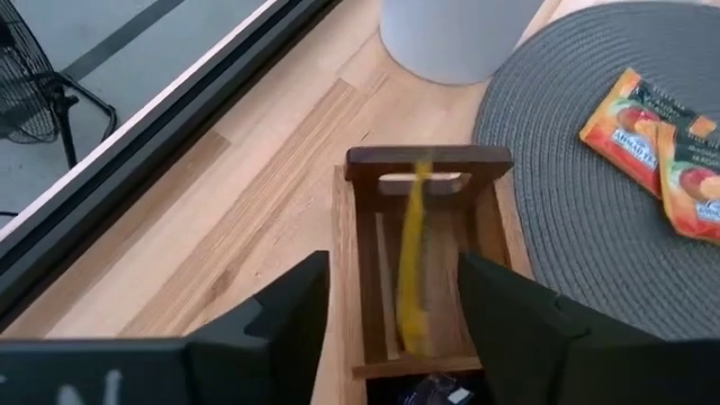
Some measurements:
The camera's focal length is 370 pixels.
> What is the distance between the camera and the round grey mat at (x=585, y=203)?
21.5cm
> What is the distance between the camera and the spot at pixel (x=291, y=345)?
6.8cm
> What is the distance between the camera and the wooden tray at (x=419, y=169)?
14.9cm
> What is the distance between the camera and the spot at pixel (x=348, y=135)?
21.9cm
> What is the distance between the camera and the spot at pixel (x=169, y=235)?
18.8cm
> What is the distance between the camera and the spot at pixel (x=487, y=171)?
15.5cm
